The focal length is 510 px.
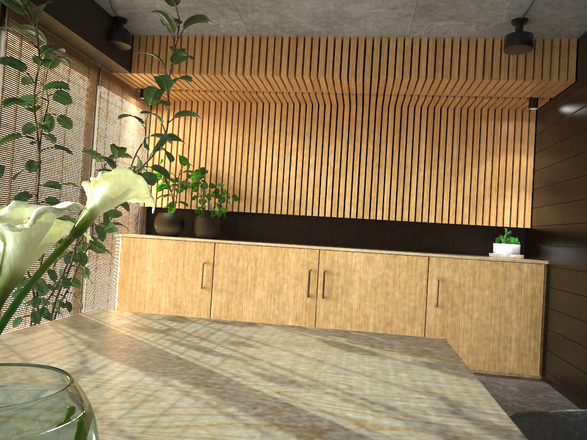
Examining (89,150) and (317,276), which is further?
(317,276)

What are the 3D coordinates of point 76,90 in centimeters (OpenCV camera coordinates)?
(-215, -129, 505)

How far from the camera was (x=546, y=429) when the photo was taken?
5.51 ft

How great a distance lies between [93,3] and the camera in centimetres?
481

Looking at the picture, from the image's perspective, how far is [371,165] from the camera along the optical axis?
657 cm

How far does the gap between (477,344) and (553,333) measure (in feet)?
2.51

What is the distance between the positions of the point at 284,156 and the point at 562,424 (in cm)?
518

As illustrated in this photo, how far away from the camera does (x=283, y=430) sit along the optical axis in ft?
3.94

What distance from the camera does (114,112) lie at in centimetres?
582

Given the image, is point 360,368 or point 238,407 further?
point 360,368

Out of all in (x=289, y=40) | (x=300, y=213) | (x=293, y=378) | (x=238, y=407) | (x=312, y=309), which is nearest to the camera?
(x=238, y=407)

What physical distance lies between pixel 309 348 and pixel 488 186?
478 cm

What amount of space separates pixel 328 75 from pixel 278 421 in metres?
4.57

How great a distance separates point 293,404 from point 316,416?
0.32ft

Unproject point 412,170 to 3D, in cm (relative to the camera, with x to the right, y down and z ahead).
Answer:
(147, -61, 630)

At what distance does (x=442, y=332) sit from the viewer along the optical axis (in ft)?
18.4

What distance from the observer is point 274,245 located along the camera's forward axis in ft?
19.3

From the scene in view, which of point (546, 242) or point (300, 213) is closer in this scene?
point (546, 242)

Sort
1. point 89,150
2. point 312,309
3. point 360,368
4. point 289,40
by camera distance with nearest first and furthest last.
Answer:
point 360,368 < point 89,150 < point 289,40 < point 312,309

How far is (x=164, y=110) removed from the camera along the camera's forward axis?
676 cm

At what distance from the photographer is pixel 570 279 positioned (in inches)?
192

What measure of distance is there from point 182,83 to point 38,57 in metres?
2.65

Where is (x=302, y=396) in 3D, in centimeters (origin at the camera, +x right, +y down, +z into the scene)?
(3, 51, 146)
